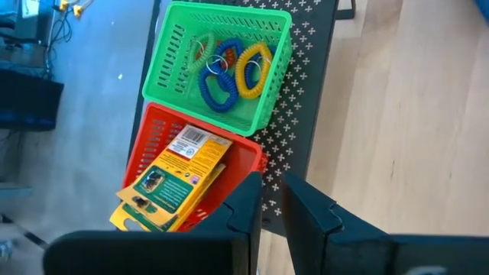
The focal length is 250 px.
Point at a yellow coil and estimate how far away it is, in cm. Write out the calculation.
Location: (248, 94)
Opposite edges: (243, 97), (260, 42)
Size in pixels = √((260 - 243)² + (97 - 42)²) = 58 px
Actual size ≈ 6.1 cm
Distance = focal length × actual size / size in pixels = 250 × 6.1 / 58 = 26.3 cm
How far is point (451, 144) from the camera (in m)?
0.32
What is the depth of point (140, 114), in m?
1.79
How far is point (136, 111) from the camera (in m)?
1.81
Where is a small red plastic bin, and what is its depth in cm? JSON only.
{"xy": [163, 122], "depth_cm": 30.0}
